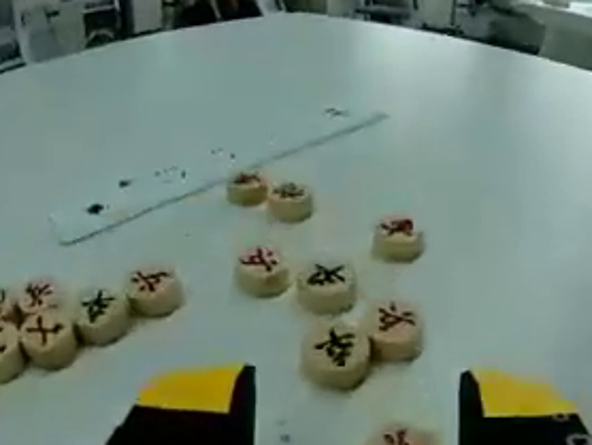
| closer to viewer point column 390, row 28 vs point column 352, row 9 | Point column 390, row 28. |
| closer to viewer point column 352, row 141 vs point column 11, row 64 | Point column 352, row 141. |
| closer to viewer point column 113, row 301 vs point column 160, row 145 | Point column 113, row 301. |
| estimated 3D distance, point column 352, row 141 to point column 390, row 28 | 58 cm. |
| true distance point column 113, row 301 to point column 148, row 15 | 514 cm. |
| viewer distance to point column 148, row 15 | 449 cm. |
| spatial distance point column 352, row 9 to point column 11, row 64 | 304 cm. |
